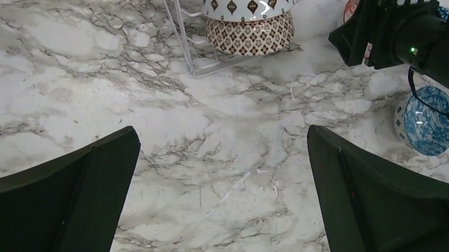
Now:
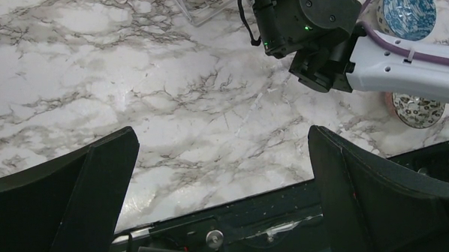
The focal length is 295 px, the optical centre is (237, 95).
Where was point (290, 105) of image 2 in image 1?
[278, 193]
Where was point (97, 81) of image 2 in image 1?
[56, 115]
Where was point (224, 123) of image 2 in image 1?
[198, 199]
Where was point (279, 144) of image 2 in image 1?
[254, 236]
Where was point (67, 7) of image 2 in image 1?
[45, 15]
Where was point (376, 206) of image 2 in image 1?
on the gripper
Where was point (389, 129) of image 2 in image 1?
hidden
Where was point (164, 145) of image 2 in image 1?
hidden
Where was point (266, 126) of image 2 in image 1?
[244, 212]
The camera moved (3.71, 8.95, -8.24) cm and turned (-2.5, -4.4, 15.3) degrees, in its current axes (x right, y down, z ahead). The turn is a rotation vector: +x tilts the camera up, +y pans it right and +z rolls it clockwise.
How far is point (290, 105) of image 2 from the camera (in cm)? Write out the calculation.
Same point in image 1: (278, 193)
Lens distortion: small
Corrected for the turn = (278, 193) rotated by (2.5, 4.4, -15.3) degrees = (323, 163)
Parallax in y = 163 - 105 = 58 px
Pixels from centre = 163 - 95 = 68 px
Depth = (focal length · move down - pixels from centre · move ahead) / parallax = (295 · 8.95 - 68 · (-8.24)) / 58 = (2640.25 - (-560.32)) / 58 = 3200.57 / 58 = 55.2 cm
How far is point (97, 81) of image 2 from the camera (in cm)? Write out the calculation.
Same point in image 1: (56, 115)
Lens distortion: small
Corrected for the turn = (56, 115) rotated by (2.5, 4.4, -15.3) degrees = (96, 144)
Parallax in y = 144 - 81 = 63 px
Pixels from centre = 144 - 95 = 49 px
Depth = (focal length · move down - pixels from centre · move ahead) / parallax = (295 · 8.95 - 49 · (-8.24)) / 63 = (2640.25 - (-403.76)) / 63 = 3044.01 / 63 = 48.3 cm
